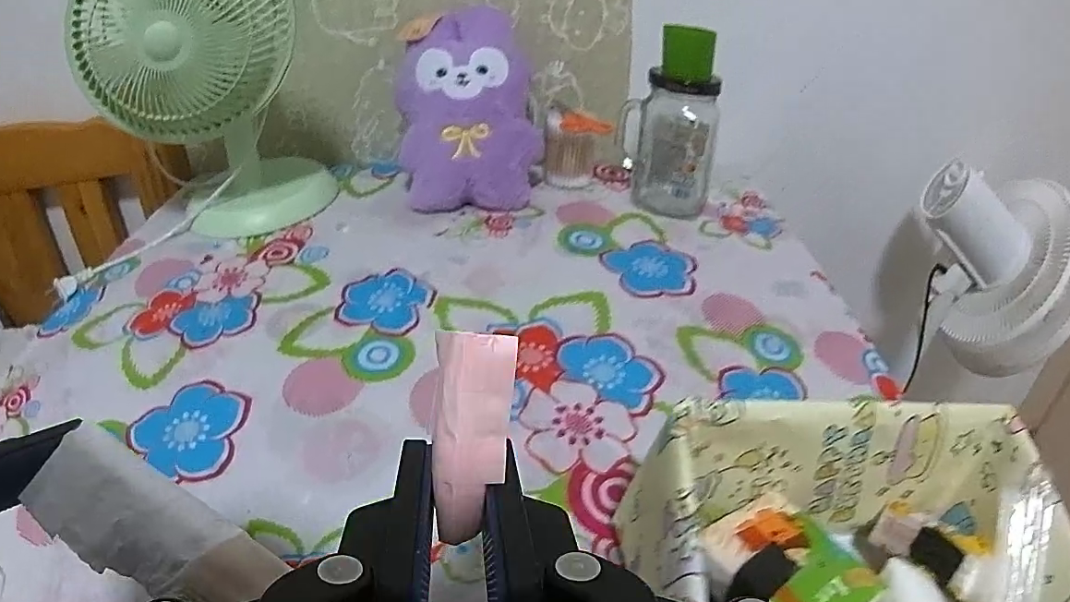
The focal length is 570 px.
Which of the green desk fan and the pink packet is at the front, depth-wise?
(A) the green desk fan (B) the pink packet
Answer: B
